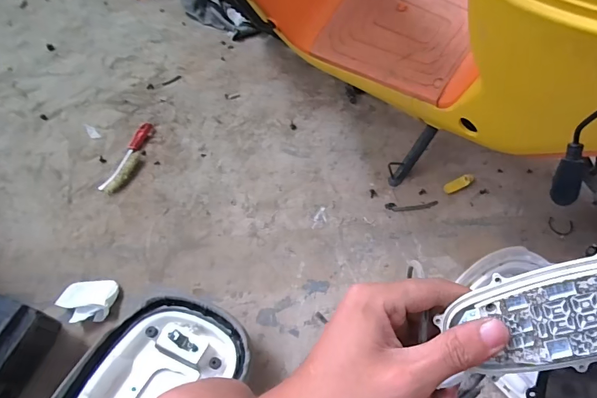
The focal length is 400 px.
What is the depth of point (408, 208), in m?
0.895
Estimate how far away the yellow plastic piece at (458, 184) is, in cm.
91.5
